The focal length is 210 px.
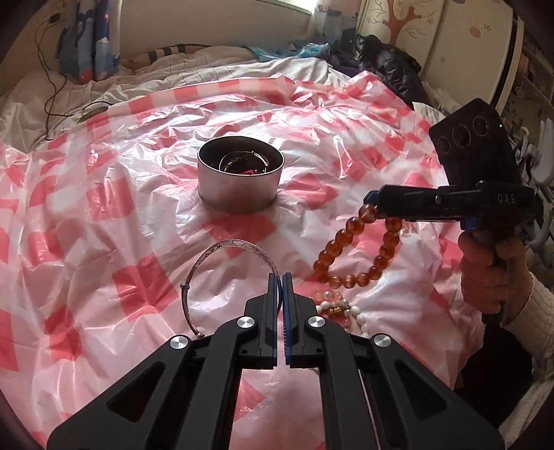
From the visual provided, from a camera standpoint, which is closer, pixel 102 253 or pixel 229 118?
pixel 102 253

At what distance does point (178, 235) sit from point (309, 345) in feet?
0.544

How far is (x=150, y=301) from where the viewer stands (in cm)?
15.6

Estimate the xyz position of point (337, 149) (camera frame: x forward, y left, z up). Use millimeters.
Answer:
(343, -104, 130)

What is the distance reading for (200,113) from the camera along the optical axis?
0.369 metres

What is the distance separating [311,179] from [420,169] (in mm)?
265

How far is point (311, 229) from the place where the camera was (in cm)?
22.8

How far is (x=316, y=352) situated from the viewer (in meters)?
0.067

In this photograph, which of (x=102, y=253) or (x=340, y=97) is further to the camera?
(x=340, y=97)

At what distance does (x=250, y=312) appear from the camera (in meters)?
0.089

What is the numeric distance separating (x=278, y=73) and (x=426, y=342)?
888mm

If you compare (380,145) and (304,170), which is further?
(380,145)

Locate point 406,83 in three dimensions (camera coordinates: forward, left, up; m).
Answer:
(0.678, -0.584, 0.639)

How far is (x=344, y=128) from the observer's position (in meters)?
0.408

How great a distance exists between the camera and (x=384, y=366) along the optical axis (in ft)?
0.171

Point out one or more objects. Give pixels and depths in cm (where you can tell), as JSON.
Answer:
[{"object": "white bead bracelet", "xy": [347, 311]}, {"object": "thin silver bangle", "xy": [221, 245]}, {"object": "amber bead bracelet", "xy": [350, 248]}, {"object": "round metal tin", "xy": [240, 178], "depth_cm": 19.8}, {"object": "black cable", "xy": [55, 86]}, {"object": "crinkled pink-and-white checked plastic sheet", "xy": [103, 214], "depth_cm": 16.7}]

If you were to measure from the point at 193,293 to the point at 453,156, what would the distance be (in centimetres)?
27.0

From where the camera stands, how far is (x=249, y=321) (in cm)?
8.0
